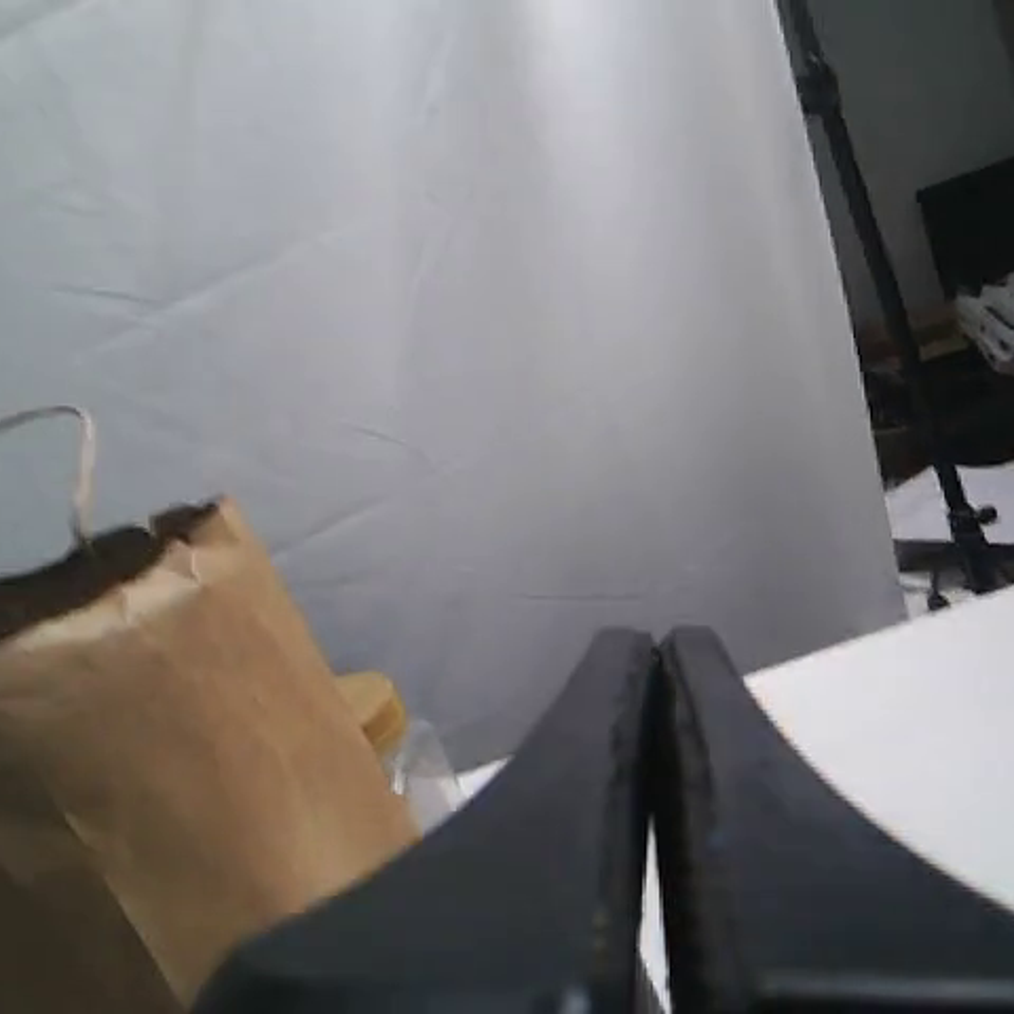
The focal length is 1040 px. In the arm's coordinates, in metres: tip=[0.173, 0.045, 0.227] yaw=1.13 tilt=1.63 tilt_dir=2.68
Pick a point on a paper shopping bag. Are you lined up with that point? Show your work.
Paper shopping bag: pixel (146, 740)
Spot straight below the gripper: below the picture
Gap right in the picture: about -0.138 m
Gap up in the picture: about 0.121 m
Picture right, in the arm's axes = (cos(yaw), sin(yaw)) = (cos(1.13), sin(1.13)) = (0.427, 0.904)
Picture up, in the arm's axes = (-sin(yaw), cos(yaw)) = (-0.904, 0.427)
Move = gap right * picture right + gap up * picture up = -0.138 * (0.427, 0.904) + 0.121 * (-0.904, 0.427) = (-0.168, -0.073) m
Target = tip + move = (0.173, 0.045) + (-0.168, -0.073) = (0.005, -0.028) m
Length of the move = sqrt((-0.168)^2 + (-0.073)^2) = 0.183 m
Lined up (within 0.02 m)? 0.183 >= 0.02, so no
